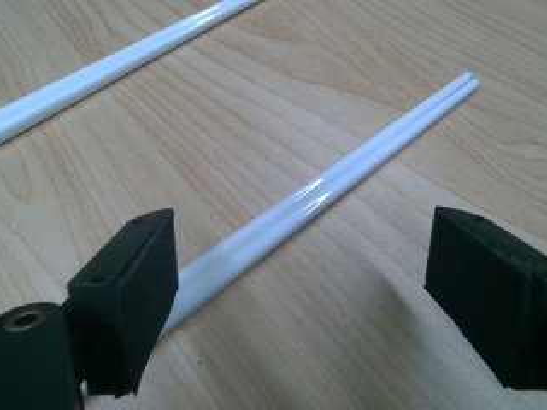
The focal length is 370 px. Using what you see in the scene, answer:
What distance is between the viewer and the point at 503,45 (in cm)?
16.5

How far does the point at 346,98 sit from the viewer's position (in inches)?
5.92

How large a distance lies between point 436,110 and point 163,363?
133mm

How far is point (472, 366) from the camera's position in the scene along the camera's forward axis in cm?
10.4

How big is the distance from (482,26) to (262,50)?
0.10 m

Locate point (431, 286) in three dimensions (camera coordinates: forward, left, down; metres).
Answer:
(0.108, -0.046, 0.024)

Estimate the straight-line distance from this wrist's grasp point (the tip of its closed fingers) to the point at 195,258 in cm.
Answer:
3.5

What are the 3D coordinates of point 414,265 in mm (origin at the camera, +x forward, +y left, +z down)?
(118, -45, 19)

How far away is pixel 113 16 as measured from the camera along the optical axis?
6.90 inches

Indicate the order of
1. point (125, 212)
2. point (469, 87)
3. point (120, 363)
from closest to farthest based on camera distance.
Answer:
point (120, 363) < point (125, 212) < point (469, 87)

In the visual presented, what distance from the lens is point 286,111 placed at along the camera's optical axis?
14.7 centimetres

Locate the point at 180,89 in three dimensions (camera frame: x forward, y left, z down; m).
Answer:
(0.153, 0.039, -0.048)

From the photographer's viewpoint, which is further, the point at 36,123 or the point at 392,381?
the point at 36,123

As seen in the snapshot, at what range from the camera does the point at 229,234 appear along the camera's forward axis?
0.403ft

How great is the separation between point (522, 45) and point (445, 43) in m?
0.03

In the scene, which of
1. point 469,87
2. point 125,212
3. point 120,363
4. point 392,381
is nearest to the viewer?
point 120,363

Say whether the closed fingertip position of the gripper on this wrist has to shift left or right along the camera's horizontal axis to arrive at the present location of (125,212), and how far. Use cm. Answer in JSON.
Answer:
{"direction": "left", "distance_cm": 5.9}

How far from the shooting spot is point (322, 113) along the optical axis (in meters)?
0.15

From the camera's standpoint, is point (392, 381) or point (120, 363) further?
point (392, 381)

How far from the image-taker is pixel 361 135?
14.2 centimetres

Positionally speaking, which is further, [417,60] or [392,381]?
[417,60]

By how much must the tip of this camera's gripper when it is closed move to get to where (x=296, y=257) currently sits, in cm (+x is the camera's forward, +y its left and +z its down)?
(0.7, 0.1, 0.8)

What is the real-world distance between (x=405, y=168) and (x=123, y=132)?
0.11 meters

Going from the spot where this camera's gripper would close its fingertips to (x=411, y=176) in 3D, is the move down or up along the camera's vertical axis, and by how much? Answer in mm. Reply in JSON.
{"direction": "up", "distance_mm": 19}

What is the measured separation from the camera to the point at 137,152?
138 mm

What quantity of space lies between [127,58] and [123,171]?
0.06m

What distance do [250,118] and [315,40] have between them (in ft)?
0.17
